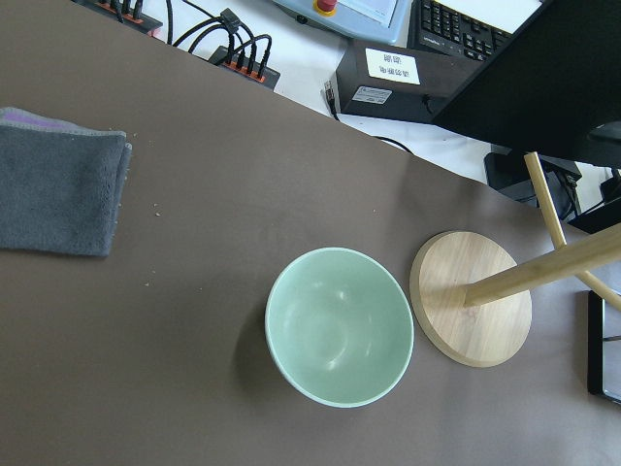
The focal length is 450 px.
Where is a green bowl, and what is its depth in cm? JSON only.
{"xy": [340, 327], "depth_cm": 42.2}
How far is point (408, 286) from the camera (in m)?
0.477
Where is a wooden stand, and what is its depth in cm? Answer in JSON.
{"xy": [469, 288], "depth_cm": 48.0}
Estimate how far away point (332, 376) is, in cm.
39.7
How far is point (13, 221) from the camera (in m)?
0.369
